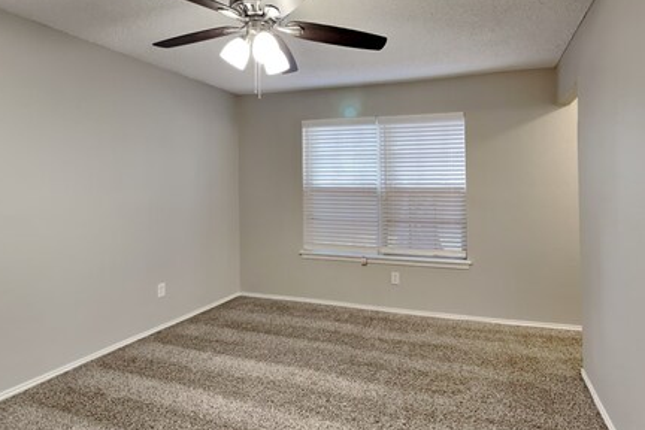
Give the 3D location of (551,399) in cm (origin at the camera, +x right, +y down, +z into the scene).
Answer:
(140, 111, 227)

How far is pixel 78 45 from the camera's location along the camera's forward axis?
2992 mm

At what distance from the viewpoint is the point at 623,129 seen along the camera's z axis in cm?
163

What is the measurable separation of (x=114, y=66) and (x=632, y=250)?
366 cm

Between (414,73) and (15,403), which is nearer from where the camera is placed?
(15,403)

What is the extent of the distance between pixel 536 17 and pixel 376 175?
6.83 feet

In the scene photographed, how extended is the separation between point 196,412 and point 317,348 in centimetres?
108

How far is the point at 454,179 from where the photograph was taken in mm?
3719

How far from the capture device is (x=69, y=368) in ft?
9.92

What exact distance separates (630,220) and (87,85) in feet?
11.6

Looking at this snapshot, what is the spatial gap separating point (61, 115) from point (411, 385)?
3025 millimetres

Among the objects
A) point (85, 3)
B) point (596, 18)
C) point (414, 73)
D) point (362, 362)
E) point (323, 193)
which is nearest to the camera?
point (596, 18)

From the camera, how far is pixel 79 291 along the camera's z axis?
3114 millimetres

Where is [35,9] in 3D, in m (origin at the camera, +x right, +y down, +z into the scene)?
(-1.72, -1.25, 2.53)

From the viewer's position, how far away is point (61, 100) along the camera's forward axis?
9.58 ft

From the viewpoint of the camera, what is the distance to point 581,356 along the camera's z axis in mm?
2772

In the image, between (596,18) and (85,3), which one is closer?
(596,18)

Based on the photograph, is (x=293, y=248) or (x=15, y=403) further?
(x=293, y=248)

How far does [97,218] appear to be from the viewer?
10.6 feet

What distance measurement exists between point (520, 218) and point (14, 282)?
3862 mm

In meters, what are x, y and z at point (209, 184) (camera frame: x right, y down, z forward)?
(-1.16, -0.33, 4.31)

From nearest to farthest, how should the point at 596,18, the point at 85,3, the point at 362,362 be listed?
1. the point at 596,18
2. the point at 85,3
3. the point at 362,362

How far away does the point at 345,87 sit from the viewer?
13.4 feet
